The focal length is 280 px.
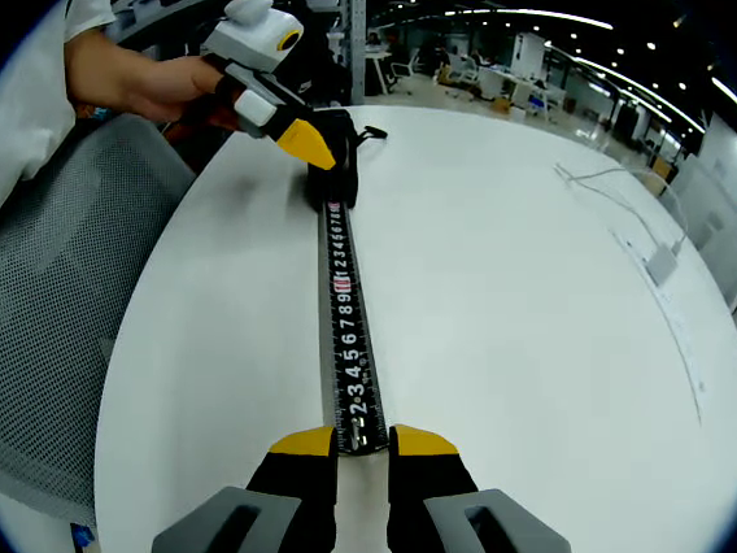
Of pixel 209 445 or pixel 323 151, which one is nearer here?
pixel 209 445

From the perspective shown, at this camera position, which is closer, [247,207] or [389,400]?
[389,400]

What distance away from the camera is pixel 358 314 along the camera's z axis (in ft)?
0.533

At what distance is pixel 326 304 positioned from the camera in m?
0.177

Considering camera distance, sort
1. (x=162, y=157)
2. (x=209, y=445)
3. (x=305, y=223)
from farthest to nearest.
(x=162, y=157)
(x=305, y=223)
(x=209, y=445)

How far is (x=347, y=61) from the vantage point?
2.941 ft

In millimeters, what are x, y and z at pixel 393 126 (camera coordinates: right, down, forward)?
(42, -246, 403)

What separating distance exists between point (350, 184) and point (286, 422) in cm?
20.1

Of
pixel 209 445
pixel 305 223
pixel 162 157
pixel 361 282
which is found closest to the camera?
pixel 209 445

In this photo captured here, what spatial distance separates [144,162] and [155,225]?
0.297 ft

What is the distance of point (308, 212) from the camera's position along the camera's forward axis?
0.241 metres

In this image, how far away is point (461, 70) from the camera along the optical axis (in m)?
3.471

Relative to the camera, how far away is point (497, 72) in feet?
9.810

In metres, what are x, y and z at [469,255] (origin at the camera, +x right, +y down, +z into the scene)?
(0.080, -0.018, 0.210)

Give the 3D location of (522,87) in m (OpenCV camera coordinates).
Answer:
(2.284, -2.842, 2.897)

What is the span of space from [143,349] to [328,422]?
15.0 centimetres

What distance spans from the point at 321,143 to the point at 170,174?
0.259 metres

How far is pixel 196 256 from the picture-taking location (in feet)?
0.675

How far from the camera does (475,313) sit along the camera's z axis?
17.6 cm

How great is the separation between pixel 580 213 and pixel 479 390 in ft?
0.915

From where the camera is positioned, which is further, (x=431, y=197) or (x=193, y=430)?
(x=431, y=197)

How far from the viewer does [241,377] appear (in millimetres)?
145

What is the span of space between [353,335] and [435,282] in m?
0.075
